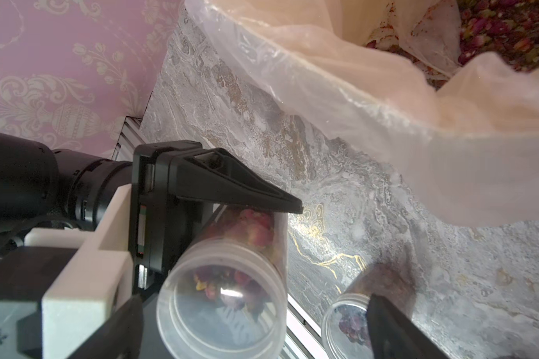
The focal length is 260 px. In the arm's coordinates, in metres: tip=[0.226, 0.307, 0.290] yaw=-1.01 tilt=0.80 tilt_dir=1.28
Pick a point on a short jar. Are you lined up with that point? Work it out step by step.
Short jar: at (263, 242)
Spot straight below the gripper: (271, 301)
Error right in the image: about -0.013 m
Error up in the image: about 0.019 m
Image right, in the arm's axes = (cos(yaw), sin(yaw)) = (cos(-1.01), sin(-1.01)) = (0.532, -0.847)
Image up, in the arm's axes = (-sin(yaw), cos(yaw)) = (0.847, 0.532)
Move = error right * image right + error up * image up = -0.013 * (0.532, -0.847) + 0.019 * (0.847, 0.532) = (0.009, 0.021) m
Target = tip + move = (0.226, 0.307) + (0.009, 0.021) = (0.235, 0.328) m
Distance to move = sqrt(0.009^2 + 0.021^2) = 0.023 m
Lined up (within 0.02 m)? 0.023 >= 0.02, so no
